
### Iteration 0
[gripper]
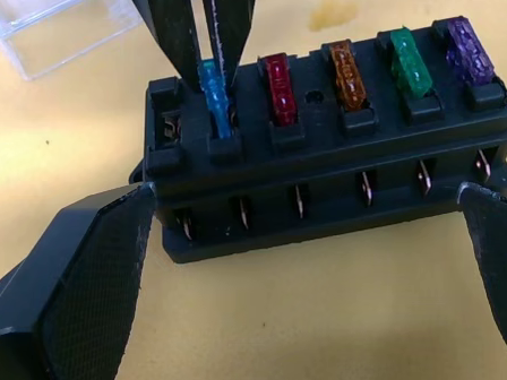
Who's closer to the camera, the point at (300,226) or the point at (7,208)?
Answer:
point at (300,226)

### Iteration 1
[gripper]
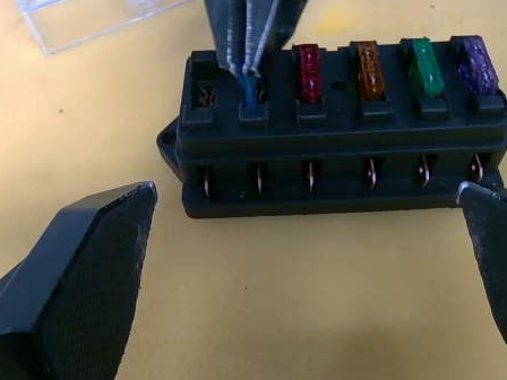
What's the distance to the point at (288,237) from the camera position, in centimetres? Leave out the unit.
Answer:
13.6
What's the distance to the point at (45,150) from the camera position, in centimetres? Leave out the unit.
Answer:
15.4
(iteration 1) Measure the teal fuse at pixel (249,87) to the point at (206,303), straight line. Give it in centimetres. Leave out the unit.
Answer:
6.0

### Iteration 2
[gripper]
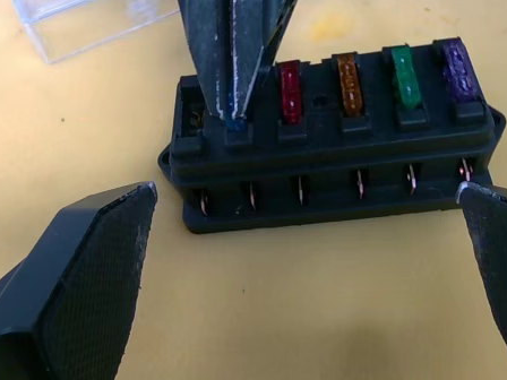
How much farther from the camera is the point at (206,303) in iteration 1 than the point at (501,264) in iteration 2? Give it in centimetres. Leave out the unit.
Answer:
3.8
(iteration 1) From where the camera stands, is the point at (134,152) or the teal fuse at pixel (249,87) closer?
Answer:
teal fuse at pixel (249,87)
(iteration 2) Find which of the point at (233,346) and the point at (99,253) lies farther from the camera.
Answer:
point at (233,346)
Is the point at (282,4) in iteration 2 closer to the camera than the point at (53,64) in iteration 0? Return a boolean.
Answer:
True
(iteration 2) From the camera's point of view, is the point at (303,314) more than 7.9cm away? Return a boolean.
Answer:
True
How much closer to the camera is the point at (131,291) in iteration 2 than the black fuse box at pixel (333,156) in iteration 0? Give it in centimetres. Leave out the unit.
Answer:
2.6
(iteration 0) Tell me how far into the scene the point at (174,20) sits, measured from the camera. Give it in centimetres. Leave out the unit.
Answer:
9.9
